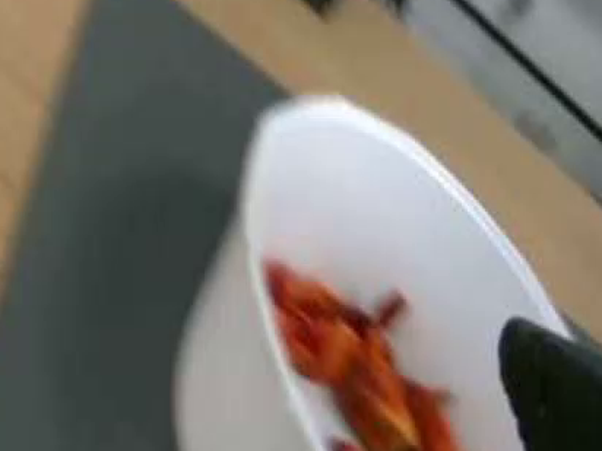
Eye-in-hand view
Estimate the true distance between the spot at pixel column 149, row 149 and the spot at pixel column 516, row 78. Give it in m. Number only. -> 3.117
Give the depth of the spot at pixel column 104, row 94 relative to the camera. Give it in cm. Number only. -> 43.0
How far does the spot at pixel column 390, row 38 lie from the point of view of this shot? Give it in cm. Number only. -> 78.9
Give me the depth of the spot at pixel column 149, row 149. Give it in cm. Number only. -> 43.0
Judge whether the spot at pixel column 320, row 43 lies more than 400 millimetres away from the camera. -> yep
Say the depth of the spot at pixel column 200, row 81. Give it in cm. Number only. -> 50.6
